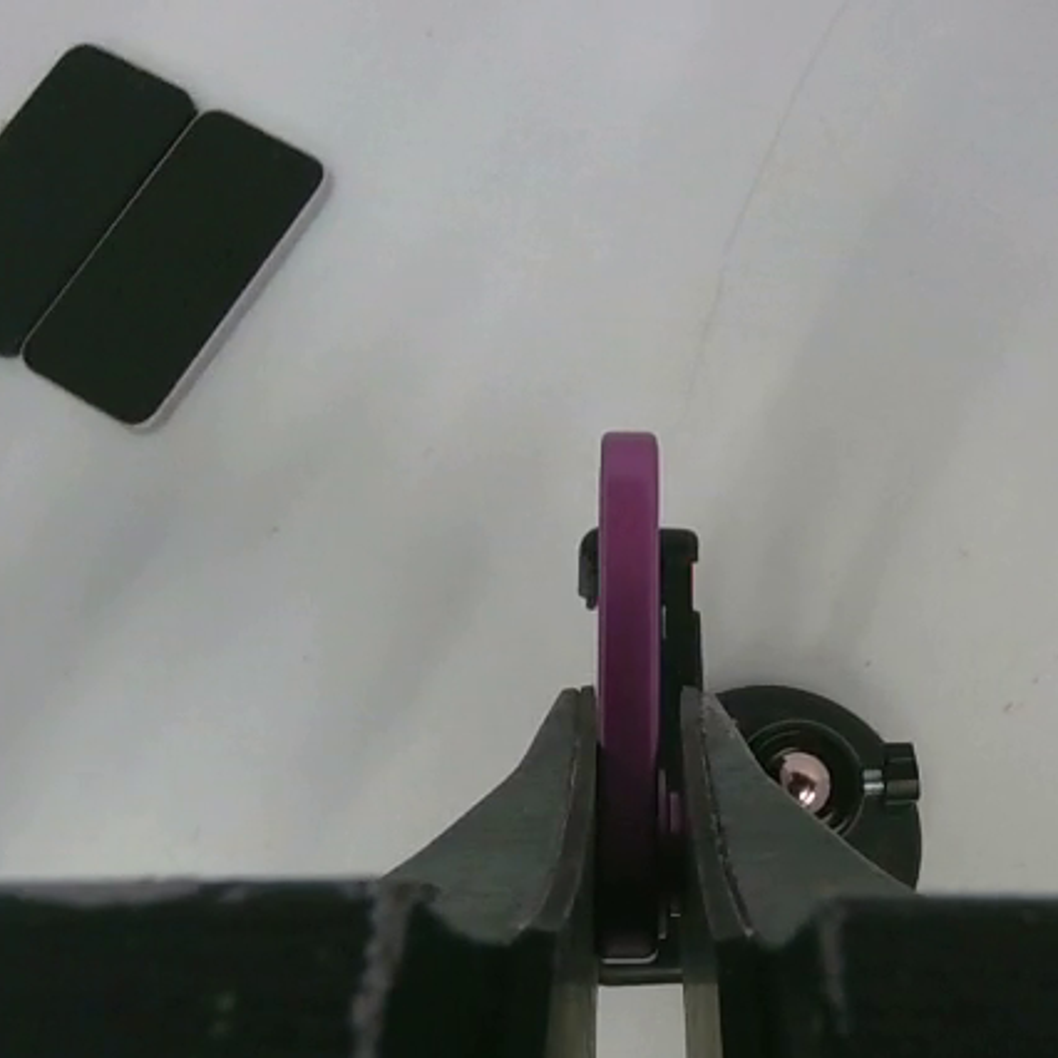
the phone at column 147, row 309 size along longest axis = 5.7 inches
